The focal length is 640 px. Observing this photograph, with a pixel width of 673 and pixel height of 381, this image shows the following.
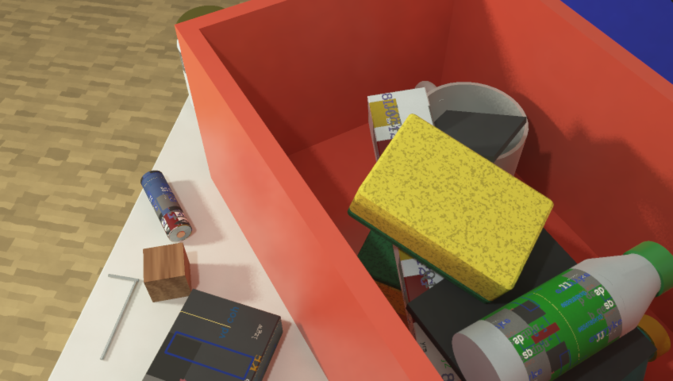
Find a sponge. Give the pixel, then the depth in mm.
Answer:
(451,209), 359 mm

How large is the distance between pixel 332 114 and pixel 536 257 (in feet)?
0.852

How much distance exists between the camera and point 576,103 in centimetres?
48.1

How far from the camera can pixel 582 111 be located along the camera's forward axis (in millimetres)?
478

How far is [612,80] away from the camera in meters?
0.441

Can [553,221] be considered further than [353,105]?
No

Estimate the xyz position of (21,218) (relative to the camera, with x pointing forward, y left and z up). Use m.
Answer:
(1.401, 0.693, -0.062)

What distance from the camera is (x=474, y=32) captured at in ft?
1.837

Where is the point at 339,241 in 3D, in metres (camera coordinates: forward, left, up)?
(0.337, -0.001, -0.027)

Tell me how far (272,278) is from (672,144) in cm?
30.2

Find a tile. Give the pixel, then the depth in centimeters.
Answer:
[481, 130], 43.0 centimeters

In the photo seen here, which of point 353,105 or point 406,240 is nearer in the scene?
point 406,240

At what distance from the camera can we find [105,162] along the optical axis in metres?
1.505

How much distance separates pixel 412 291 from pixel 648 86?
0.206 metres

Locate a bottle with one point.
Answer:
(565,317)

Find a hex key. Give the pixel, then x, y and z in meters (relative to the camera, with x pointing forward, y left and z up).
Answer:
[121,312], at (0.497, 0.168, -0.095)

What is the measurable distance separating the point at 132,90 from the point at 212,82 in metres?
1.336

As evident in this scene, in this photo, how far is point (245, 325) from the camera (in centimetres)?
46.3

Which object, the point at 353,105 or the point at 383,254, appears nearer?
the point at 383,254

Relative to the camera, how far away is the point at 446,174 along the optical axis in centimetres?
36.8

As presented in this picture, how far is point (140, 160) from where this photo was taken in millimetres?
1508
